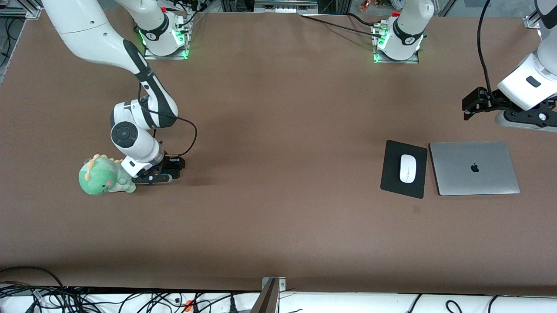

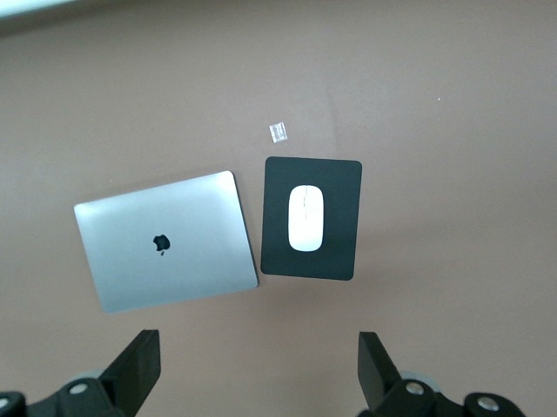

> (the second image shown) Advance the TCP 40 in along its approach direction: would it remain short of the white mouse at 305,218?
No.
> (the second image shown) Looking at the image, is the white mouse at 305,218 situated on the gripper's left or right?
Right.
